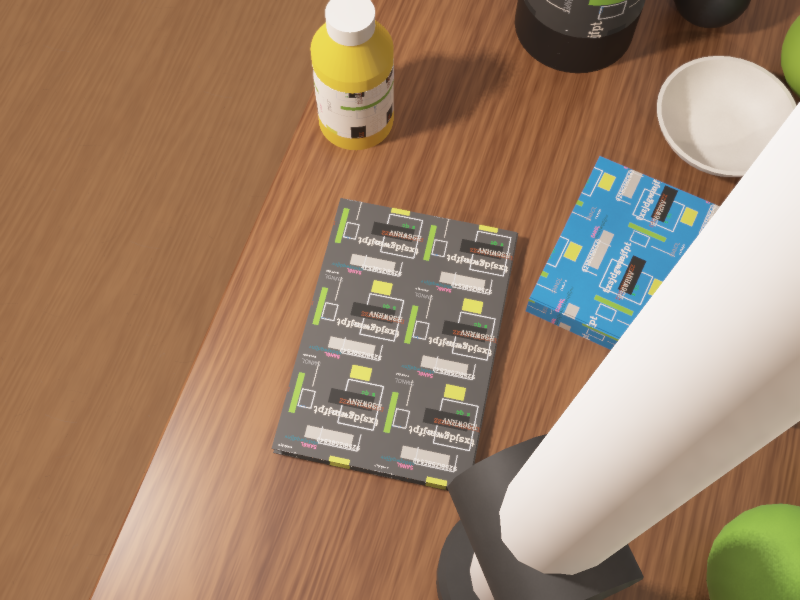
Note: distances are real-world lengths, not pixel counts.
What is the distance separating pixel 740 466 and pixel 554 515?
297 millimetres

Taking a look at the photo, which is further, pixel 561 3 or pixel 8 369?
pixel 8 369

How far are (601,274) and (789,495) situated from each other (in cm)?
17.4

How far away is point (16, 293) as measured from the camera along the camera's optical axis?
1690mm

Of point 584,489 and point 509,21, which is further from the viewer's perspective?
point 509,21

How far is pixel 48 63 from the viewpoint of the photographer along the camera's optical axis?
6.160ft

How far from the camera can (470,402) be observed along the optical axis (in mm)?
622

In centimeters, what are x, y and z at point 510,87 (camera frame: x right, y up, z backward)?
(7.9, 15.2, -72.8)

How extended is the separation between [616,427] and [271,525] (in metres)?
0.353

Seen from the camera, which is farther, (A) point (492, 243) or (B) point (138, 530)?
(A) point (492, 243)

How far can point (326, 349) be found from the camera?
63.5 cm

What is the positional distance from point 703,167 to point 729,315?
1.561ft

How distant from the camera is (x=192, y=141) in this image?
5.945ft

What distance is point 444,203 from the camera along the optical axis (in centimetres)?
69.0

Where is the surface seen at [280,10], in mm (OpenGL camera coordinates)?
(-227, 551, -1931)

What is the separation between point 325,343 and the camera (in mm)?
637

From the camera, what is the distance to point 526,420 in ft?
2.062
